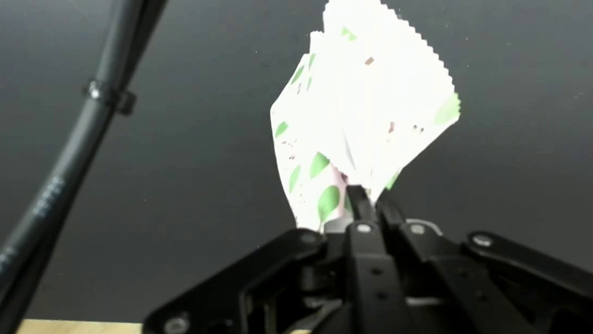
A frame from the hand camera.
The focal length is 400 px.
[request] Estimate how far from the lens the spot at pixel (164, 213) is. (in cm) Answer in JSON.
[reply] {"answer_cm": 54.7}
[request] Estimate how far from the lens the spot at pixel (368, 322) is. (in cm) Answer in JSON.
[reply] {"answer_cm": 7.8}
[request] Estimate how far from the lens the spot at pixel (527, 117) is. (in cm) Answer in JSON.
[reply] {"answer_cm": 48.4}
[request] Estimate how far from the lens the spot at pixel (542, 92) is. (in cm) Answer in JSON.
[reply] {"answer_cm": 47.5}
